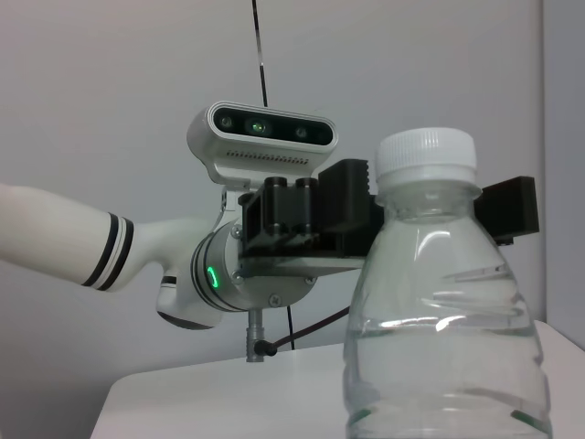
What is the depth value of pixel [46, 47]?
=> 65.5 cm
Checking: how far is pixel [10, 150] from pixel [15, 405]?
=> 34.0 cm
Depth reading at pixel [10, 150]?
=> 67.3 cm
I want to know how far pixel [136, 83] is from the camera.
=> 67.9 cm
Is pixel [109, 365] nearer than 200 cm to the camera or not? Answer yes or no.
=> Yes
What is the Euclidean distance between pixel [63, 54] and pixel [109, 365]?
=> 40.3 cm
